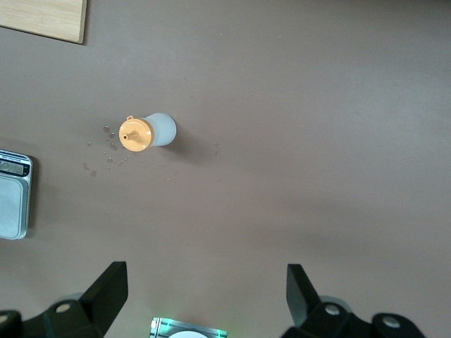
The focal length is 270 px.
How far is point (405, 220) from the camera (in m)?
0.62
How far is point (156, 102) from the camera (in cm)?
58.2
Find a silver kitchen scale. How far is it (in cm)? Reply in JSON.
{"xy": [16, 165], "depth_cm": 59.7}
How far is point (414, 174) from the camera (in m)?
0.60
